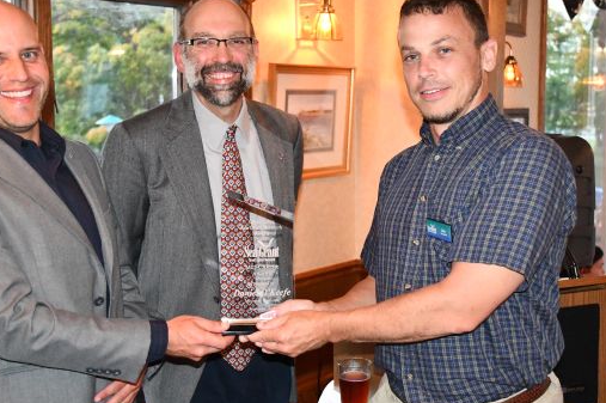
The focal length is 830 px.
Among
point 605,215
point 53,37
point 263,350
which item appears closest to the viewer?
point 263,350

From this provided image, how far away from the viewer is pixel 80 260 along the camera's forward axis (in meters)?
1.88

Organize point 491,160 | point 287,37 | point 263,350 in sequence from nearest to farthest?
point 491,160, point 263,350, point 287,37

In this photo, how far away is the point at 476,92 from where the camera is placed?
6.35ft

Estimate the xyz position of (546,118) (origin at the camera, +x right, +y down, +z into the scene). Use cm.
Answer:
(185, -63, 623)

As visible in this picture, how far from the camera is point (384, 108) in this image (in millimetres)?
4421

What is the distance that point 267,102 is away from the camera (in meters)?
3.90

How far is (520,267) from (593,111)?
17.9 ft

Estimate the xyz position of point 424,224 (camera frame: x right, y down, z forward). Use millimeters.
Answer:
(278, 52, 1884)

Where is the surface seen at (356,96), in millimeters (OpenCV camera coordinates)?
(295, -576, 4526)

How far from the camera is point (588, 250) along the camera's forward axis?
313cm

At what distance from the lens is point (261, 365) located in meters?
2.39

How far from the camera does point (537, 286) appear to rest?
185 centimetres

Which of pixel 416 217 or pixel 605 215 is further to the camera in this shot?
pixel 605 215

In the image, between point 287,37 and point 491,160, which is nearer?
point 491,160

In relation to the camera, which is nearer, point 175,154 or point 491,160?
point 491,160

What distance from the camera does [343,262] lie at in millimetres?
4509

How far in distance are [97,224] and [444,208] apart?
83cm

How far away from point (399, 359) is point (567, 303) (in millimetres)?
752

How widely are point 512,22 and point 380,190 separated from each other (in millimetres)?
3257

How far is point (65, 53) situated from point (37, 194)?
5.51ft

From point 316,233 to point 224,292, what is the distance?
2.02 m

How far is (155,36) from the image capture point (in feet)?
12.4
